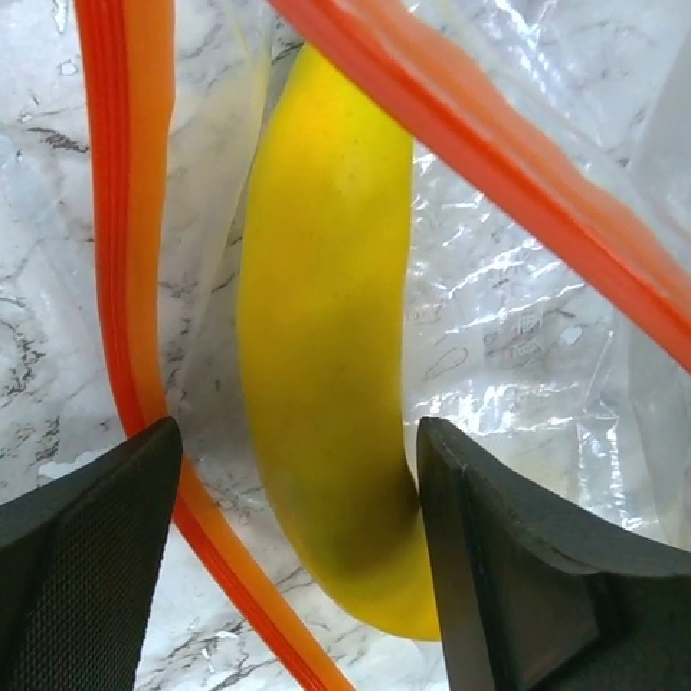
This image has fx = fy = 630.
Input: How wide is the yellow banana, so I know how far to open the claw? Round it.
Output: Just about 3 cm.
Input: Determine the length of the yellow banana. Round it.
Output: Around 12 cm long.
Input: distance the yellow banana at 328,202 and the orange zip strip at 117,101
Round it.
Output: Roughly 4 cm.
